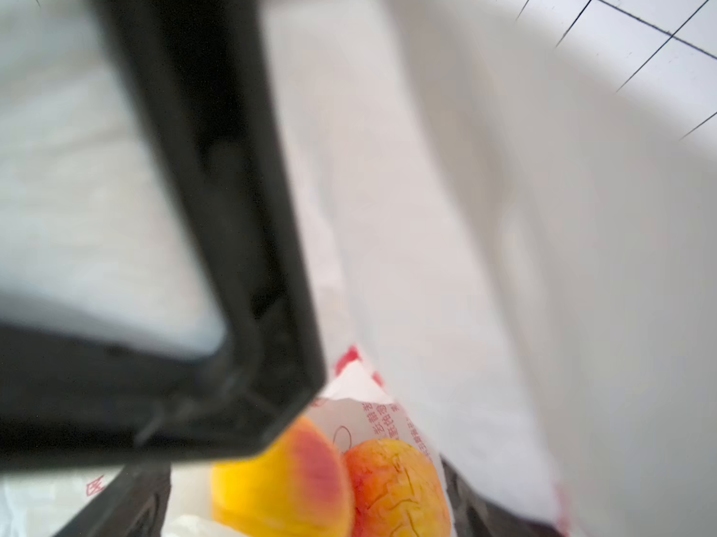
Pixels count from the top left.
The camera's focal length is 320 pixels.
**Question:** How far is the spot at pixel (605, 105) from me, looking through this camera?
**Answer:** 40.7 cm.

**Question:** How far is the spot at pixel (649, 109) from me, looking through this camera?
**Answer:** 39.2 cm.

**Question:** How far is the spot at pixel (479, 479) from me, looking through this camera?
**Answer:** 8.0 cm.

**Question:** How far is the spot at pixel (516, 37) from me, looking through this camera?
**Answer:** 41.0 cm.

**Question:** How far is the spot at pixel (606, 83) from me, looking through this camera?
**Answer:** 39.6 cm.

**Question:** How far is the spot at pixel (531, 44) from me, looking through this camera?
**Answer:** 40.7 cm.

